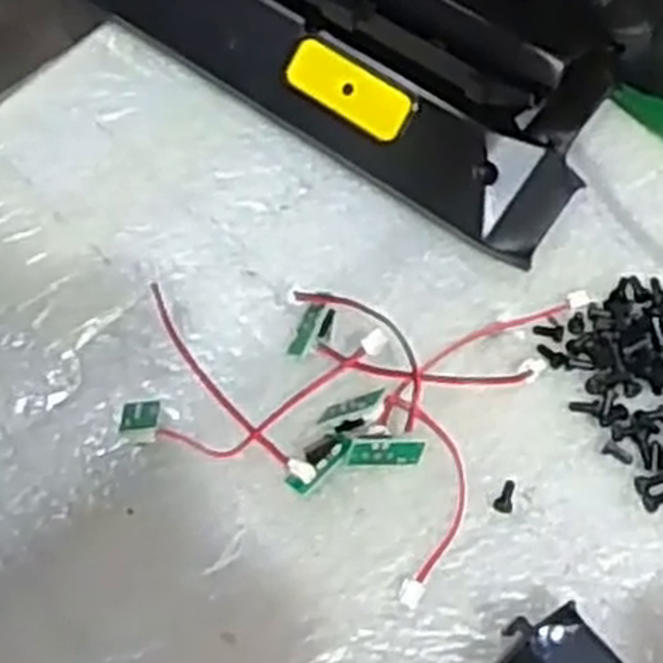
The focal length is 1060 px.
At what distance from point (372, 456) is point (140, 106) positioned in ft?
0.713

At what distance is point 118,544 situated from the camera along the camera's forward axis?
420mm

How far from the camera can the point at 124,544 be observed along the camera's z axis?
420 mm

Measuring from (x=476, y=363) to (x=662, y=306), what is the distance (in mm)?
81

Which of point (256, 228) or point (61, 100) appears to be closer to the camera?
point (256, 228)

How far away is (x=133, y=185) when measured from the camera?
50.7 cm

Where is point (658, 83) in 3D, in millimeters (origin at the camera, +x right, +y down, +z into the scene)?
(152, -115, 487)

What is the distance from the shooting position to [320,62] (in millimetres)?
481

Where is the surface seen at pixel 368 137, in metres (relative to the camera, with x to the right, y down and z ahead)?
(0.017, -0.085, 0.477)

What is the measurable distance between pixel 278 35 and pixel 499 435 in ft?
0.697

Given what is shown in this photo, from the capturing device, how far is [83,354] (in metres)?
0.463

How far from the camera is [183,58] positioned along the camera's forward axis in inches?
20.76

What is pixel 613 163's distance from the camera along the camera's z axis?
47.5cm

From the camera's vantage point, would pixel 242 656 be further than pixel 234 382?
No

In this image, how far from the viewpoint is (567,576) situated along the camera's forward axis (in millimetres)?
391

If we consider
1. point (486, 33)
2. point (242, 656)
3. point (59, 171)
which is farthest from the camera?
point (59, 171)

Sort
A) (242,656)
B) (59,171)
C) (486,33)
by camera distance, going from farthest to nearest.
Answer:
1. (59,171)
2. (486,33)
3. (242,656)

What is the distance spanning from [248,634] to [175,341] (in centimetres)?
12.6

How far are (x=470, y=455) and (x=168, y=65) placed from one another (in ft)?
0.806

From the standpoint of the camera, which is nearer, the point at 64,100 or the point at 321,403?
the point at 321,403

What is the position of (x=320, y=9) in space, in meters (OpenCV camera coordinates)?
(-0.004, -0.138, 0.472)

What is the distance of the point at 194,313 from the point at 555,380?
0.156 m

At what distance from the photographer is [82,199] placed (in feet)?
1.674
